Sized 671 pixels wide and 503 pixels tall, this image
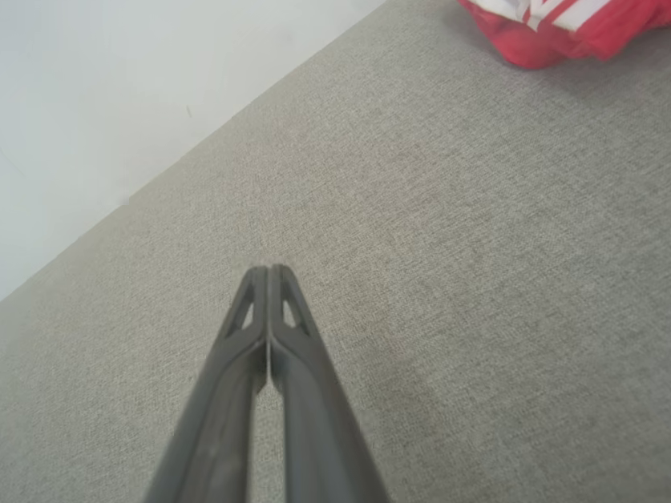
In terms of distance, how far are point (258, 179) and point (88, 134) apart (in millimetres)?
439

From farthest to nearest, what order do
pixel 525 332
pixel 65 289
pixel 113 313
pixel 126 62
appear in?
1. pixel 126 62
2. pixel 65 289
3. pixel 113 313
4. pixel 525 332

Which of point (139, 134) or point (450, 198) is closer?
point (450, 198)

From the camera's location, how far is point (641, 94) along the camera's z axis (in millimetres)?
174

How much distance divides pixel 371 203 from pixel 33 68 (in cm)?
55.8

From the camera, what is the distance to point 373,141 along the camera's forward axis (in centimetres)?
23.6

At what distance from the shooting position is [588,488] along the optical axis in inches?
4.50

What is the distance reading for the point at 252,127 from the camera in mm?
355

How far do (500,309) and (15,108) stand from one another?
0.67 metres

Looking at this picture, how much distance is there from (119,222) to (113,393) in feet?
0.74

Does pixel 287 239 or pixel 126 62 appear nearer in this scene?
pixel 287 239

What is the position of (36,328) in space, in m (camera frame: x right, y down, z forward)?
(-0.264, 0.068, 0.313)

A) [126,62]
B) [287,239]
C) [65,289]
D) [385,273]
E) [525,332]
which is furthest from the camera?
[126,62]

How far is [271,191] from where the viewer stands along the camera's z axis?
25.8 cm

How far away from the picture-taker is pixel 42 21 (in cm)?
46.0

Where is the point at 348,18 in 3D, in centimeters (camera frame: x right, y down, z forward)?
(1.7, -32.2, 55.8)

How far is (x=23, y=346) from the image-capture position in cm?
30.7

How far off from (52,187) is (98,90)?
18.4 cm

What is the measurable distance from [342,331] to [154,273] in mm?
165

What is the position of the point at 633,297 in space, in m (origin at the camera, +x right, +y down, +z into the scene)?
(0.095, 0.015, 0.136)

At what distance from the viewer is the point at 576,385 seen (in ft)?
0.42

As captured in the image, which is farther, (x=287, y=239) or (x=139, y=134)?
(x=139, y=134)

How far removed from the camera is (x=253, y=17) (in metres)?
0.53
